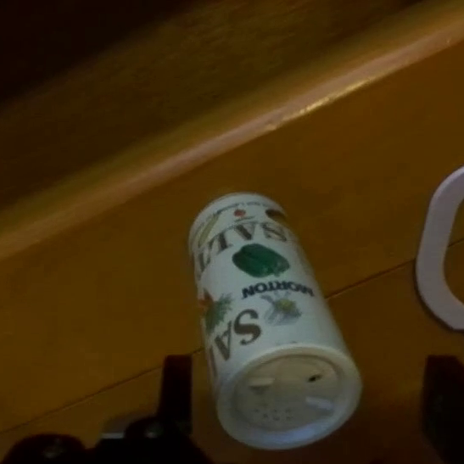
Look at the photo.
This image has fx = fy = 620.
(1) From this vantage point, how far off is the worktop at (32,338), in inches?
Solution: It's 10.4 in away.
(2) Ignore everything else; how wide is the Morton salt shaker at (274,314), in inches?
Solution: roughly 1.5 in
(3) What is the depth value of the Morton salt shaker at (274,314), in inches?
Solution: 6.6 in.
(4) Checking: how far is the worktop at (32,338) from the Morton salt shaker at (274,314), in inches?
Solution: Roughly 5.3 in.
